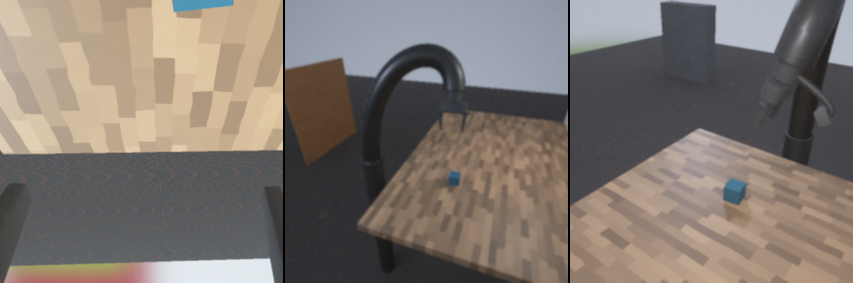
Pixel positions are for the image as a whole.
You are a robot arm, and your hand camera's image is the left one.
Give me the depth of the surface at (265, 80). ~36.9 cm
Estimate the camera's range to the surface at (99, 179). ~247.1 cm
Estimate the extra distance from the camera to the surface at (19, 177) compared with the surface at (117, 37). ~212.1 cm
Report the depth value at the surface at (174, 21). ~30.8 cm
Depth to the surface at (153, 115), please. ~42.6 cm
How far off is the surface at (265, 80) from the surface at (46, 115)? ~24.8 cm
